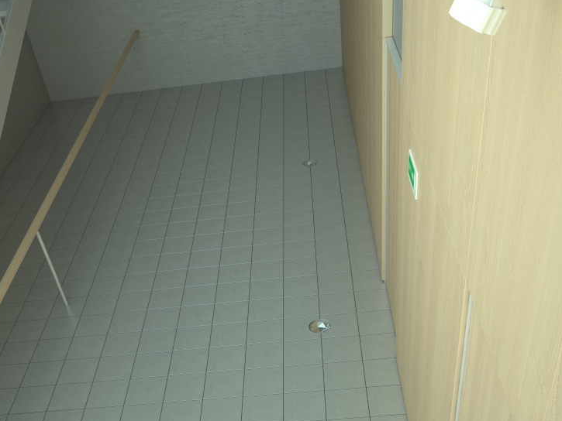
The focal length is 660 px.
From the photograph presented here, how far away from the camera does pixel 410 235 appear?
410cm

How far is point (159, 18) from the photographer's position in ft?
36.4

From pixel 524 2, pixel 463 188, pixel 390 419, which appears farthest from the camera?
pixel 390 419

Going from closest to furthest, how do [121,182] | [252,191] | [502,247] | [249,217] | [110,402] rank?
[502,247] < [110,402] < [249,217] < [252,191] < [121,182]

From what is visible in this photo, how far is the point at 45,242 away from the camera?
7.57 metres

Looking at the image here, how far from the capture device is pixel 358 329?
5610mm

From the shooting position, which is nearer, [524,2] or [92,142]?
[524,2]

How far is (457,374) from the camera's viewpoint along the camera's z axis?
9.16 feet

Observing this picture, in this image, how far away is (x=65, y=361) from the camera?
565cm

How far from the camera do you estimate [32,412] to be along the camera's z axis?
5.10 m

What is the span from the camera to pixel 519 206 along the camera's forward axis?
6.14ft

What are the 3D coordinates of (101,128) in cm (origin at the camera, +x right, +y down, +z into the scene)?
(-261, -113, 1038)

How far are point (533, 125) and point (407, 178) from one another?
2.40 meters

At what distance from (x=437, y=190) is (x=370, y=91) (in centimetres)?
347

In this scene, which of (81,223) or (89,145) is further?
(89,145)

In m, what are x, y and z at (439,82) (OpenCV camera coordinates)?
(0.66, -0.50, 3.05)

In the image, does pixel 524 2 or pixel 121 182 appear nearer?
pixel 524 2

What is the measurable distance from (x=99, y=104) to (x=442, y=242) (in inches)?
249

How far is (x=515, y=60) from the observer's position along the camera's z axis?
1.93 metres

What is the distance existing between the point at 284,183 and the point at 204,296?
7.51 feet

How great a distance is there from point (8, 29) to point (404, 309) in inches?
173

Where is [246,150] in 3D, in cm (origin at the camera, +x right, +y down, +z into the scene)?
(-44, -72, 909)

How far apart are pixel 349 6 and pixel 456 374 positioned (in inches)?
265
